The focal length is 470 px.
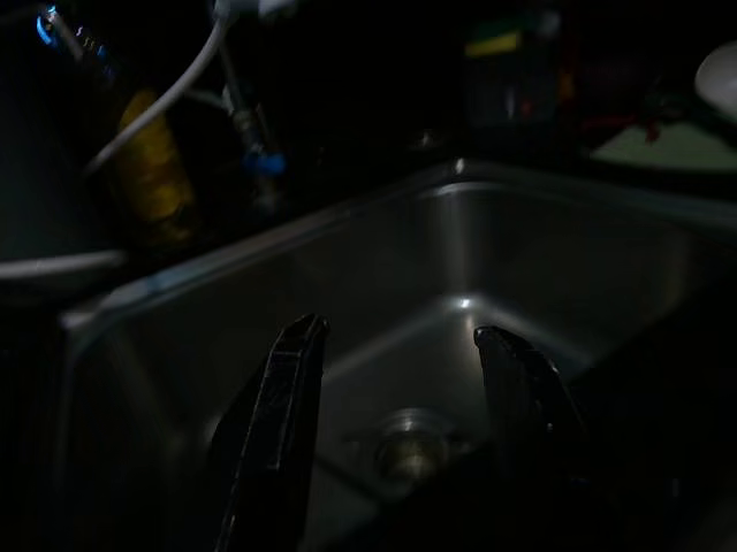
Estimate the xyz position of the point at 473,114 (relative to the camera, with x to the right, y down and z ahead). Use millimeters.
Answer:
(150, -231, 690)

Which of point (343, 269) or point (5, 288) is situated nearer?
point (5, 288)

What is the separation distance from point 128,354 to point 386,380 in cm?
29.3

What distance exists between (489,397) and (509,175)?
501mm

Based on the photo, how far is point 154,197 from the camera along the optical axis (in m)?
0.526

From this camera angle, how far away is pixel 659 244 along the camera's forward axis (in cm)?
41.9

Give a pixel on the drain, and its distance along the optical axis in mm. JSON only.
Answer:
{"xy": [404, 443], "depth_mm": 507}

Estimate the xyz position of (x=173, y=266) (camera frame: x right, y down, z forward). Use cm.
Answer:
(-21.4, -0.5, 50.1)

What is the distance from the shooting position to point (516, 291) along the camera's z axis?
59.5 centimetres

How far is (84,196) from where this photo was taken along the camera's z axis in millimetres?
457

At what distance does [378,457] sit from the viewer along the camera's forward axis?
0.500 m

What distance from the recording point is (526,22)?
666 millimetres

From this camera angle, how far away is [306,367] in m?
0.086

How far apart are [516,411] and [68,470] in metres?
0.336

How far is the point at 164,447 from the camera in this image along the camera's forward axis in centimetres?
48.6

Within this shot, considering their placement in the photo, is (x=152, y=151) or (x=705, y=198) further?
(x=152, y=151)

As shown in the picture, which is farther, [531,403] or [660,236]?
[660,236]

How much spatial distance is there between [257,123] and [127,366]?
288 millimetres
